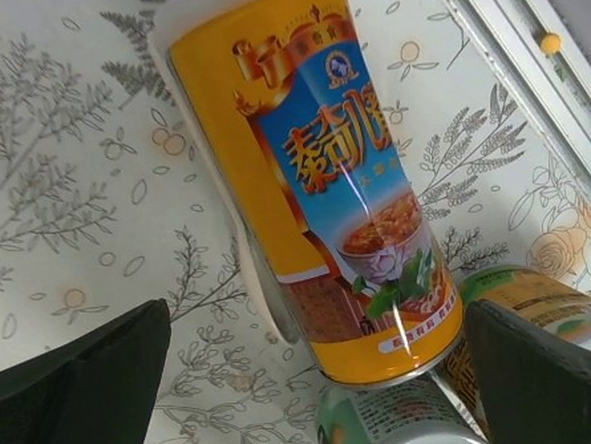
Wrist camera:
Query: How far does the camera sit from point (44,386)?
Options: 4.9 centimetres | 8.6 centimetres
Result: 8.6 centimetres
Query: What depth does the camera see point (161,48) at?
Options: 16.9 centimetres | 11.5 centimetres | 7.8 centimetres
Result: 16.9 centimetres
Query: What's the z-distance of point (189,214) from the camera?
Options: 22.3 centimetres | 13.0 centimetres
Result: 22.3 centimetres
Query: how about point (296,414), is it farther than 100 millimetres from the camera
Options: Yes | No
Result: Yes
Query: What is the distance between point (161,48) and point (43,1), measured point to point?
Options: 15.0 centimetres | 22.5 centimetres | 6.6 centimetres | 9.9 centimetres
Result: 6.6 centimetres
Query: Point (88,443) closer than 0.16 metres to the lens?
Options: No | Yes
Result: Yes
